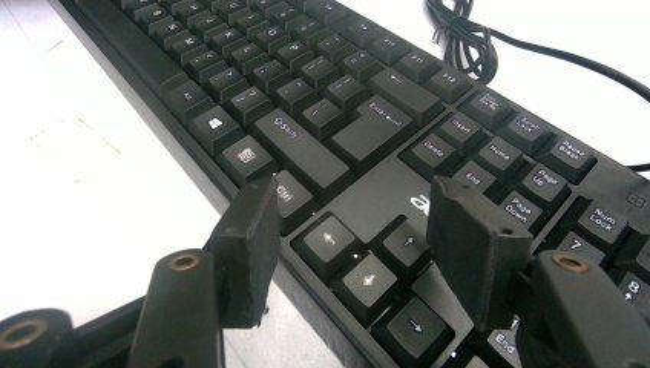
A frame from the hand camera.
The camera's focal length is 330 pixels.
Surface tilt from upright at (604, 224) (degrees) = 89 deg
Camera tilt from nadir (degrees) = 34 deg
